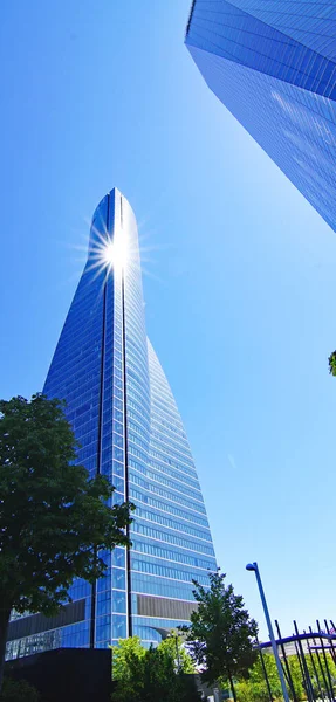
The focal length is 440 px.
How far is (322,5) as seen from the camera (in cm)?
4194

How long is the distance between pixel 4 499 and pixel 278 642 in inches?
1127

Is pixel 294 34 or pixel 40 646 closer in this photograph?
pixel 294 34

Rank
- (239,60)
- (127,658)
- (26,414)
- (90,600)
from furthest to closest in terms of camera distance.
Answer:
(90,600), (239,60), (127,658), (26,414)

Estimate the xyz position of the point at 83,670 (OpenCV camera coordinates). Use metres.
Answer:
(-4.79, 18.19, 24.77)

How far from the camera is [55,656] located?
2459 cm

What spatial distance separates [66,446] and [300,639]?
2566cm

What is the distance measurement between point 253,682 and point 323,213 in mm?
62506

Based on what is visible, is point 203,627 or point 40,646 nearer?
point 203,627

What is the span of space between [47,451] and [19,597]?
19.6ft

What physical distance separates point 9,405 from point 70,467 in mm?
4518

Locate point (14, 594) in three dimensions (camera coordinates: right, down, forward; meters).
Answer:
(-6.10, 9.71, 17.34)

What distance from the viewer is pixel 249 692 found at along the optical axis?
51.8 metres

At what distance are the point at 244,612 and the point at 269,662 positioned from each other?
37.0 m

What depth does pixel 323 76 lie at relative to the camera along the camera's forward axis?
122 feet

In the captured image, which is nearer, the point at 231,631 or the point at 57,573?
the point at 57,573

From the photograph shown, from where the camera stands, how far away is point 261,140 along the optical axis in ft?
255

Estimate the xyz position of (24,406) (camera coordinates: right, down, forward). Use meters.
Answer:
(-7.35, 2.84, 22.27)

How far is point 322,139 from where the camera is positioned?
140 ft

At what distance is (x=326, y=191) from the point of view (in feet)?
169

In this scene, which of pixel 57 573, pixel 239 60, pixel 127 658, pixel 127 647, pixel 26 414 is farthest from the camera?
pixel 239 60

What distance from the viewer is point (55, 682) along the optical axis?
78.5ft

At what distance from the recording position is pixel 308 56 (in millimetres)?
39812
